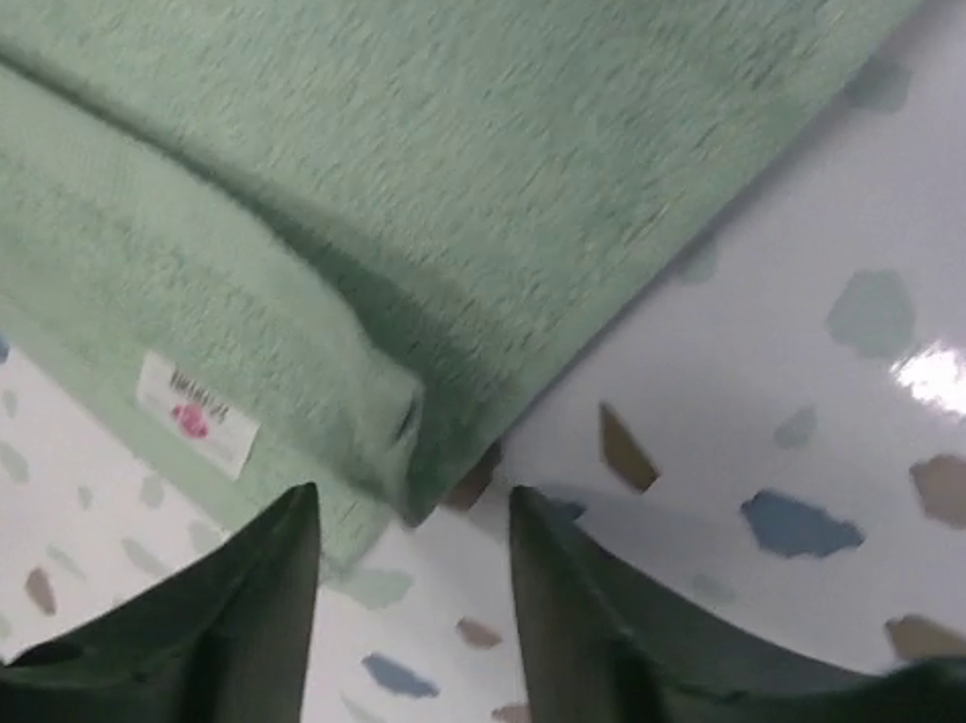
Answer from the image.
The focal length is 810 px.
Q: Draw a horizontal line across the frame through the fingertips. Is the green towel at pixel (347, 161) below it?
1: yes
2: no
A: 2
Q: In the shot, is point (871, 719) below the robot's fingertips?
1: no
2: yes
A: 2
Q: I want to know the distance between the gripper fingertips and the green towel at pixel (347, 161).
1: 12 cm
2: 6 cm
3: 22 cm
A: 2
